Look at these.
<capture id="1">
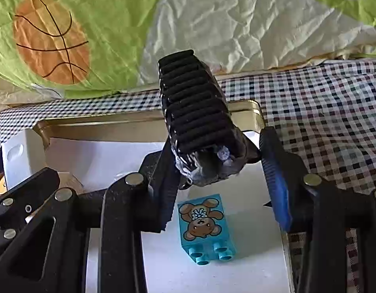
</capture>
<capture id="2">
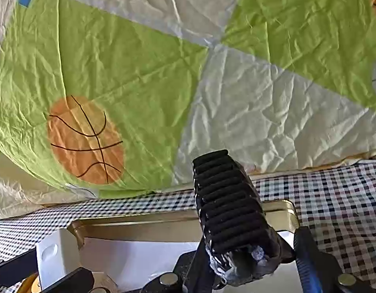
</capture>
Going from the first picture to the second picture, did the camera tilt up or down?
up
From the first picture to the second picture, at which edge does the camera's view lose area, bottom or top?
bottom
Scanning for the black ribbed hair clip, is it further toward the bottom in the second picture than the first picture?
yes
